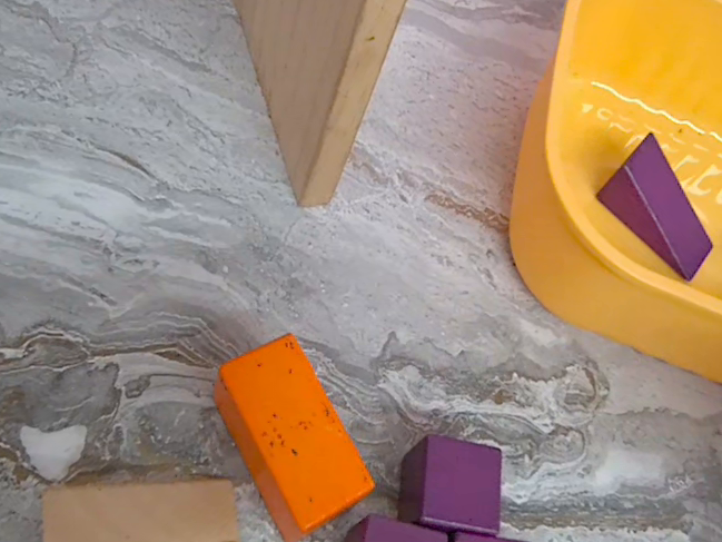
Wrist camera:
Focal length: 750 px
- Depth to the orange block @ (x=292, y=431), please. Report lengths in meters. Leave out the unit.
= 0.253
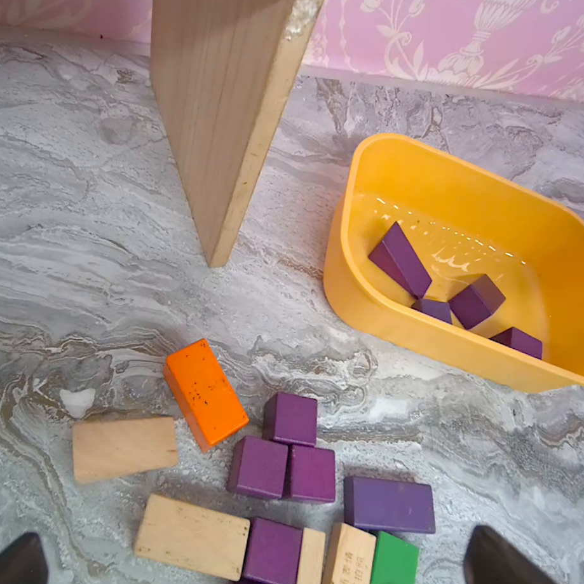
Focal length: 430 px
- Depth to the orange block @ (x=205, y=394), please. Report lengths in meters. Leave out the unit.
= 0.270
